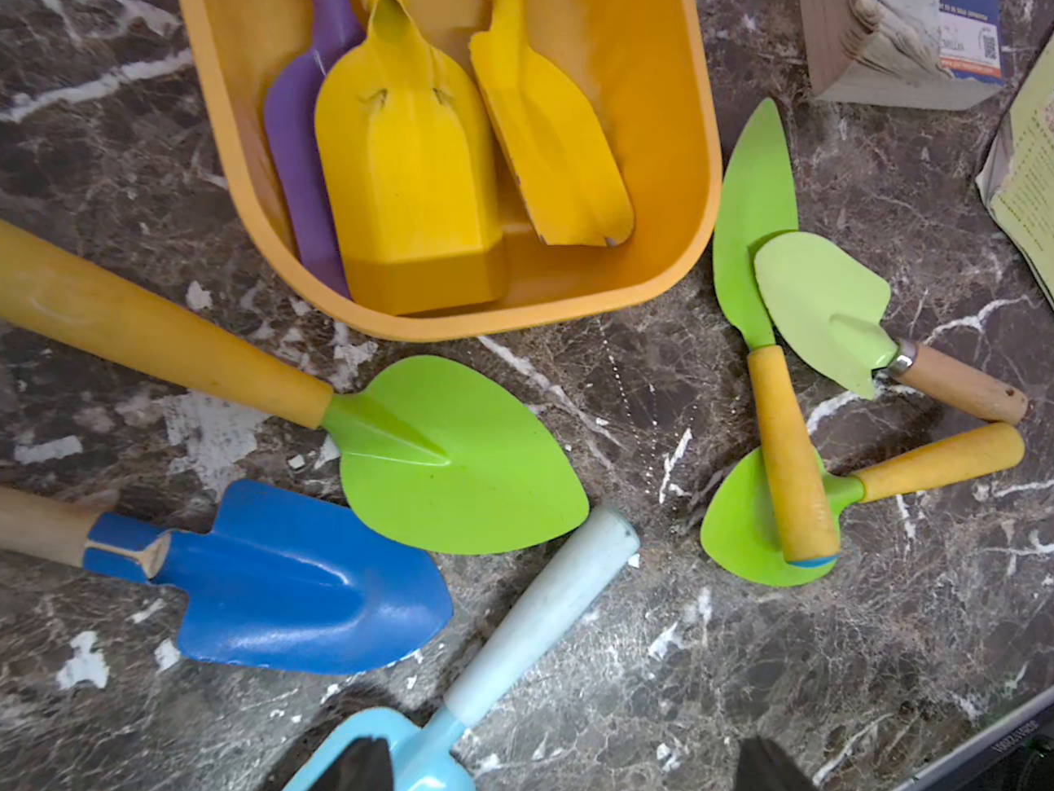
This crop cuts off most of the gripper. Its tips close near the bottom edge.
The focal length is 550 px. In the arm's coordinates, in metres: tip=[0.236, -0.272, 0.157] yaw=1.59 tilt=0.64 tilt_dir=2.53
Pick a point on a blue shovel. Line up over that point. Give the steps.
Blue shovel: pixel (306, 578)
Going straight down, the gripper lands at: (426, 599)
Error right in the image ≈ -0.044 m
Error up in the image ≈ 0.011 m
Image right, in the arm's axes = (cos(yaw), sin(yaw)) = (cos(1.59), sin(1.59)) = (-0.019, 1.000)
Image up, in the arm's axes = (-sin(yaw), cos(yaw)) = (-1.000, -0.019)
Move = error right × image right + error up × image up = -0.044 × (-0.019, 1.000) + 0.011 × (-1.000, -0.019) = (-0.010, -0.044) m
New position = tip + move = (0.236, -0.272) + (-0.010, -0.044) = (0.226, -0.316) m
Length of the move = √((-0.010)² + (-0.044)²) = 0.045 m
Lined up before moving (within 0.02 m)? 0.045 ≥ 0.02, so no
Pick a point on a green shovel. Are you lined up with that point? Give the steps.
Green shovel: pixel (467, 454)
Going straight down, the gripper lands at: (426, 599)
Error right in the image ≈ 0.017 m
Error up in the image ≈ 0.056 m
Image right, in the arm's axes = (cos(yaw), sin(yaw)) = (cos(1.59), sin(1.59)) = (-0.019, 1.000)
Image up, in the arm's axes = (-sin(yaw), cos(yaw)) = (-1.000, -0.019)
Move = error right × image right + error up × image up = 0.017 × (-0.019, 1.000) + 0.056 × (-1.000, -0.019) = (-0.056, 0.016) m
New position = tip + move = (0.236, -0.272) + (-0.056, 0.016) = (0.180, -0.256) m
Length of the move = √((-0.056)² + 0.016²) = 0.058 m
Lined up (within 0.02 m)? 0.058 ≥ 0.02, so no
